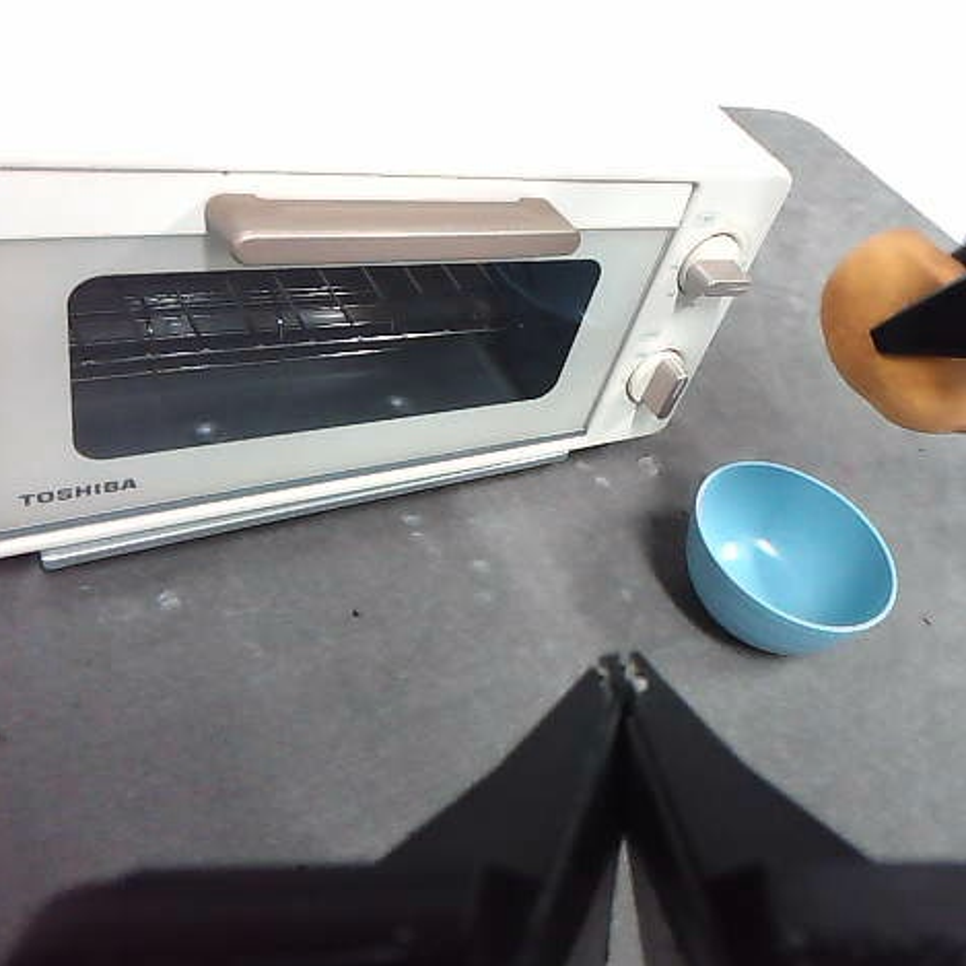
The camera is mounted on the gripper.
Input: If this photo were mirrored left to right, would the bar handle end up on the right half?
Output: Yes
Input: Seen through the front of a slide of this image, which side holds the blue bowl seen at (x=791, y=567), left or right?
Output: Right
